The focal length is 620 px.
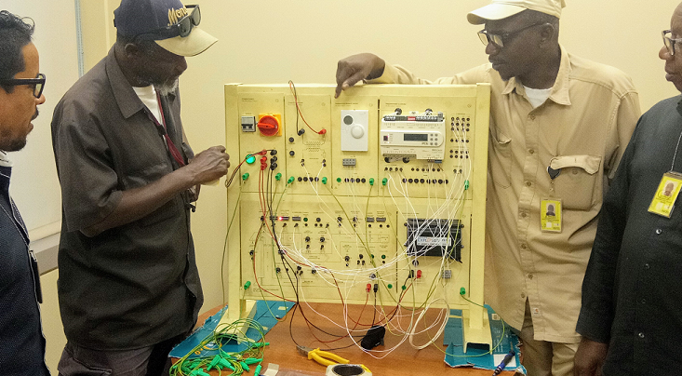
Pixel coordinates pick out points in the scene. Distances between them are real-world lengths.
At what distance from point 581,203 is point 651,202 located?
306mm

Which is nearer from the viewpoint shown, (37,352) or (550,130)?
(37,352)

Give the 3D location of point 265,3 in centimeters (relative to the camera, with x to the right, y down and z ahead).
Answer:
(-37, -91, 304)

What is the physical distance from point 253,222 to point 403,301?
0.56 meters

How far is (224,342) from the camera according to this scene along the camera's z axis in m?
2.02

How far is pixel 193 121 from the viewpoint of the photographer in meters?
3.21

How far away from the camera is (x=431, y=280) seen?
6.64 ft

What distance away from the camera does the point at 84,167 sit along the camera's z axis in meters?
1.74

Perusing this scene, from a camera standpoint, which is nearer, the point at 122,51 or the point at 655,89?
the point at 122,51

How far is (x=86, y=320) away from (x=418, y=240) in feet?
3.39

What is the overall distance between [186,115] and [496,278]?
181cm

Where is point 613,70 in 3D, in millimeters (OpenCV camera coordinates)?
(905, -391, 2045)

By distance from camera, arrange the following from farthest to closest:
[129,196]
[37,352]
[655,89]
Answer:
[655,89], [129,196], [37,352]

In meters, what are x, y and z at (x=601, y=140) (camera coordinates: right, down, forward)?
(0.85, -0.16, 2.01)

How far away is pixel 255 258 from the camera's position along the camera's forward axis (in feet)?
6.89

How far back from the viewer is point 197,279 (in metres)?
2.12

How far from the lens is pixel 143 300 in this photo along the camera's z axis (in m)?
1.90

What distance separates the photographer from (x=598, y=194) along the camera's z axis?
2.03 meters

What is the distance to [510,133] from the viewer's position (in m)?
2.07

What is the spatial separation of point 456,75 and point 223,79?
137cm

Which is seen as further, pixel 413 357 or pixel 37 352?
pixel 413 357

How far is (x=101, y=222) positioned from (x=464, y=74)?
4.35ft

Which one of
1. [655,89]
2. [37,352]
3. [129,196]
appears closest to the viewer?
[37,352]
